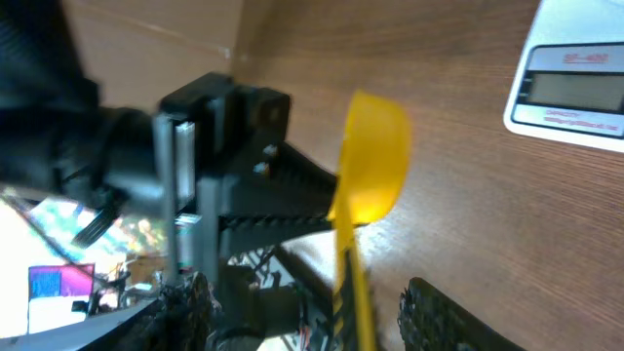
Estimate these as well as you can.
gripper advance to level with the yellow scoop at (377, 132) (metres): 0.059
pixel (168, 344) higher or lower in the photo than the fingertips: lower
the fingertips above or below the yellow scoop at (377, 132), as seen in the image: below
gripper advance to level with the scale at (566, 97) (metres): 0.146
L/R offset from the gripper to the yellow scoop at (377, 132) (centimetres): right by 2.9
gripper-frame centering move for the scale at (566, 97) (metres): right by 0.175, then up by 0.031
